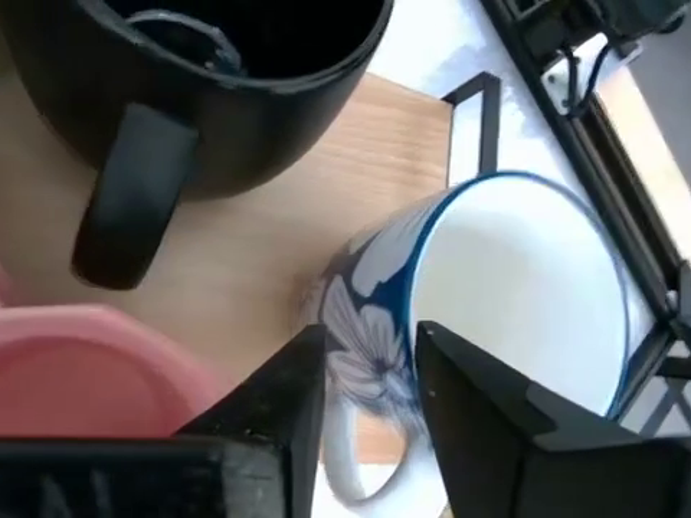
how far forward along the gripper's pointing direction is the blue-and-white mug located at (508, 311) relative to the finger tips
51 mm.
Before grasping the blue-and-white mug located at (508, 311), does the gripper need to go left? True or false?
False.
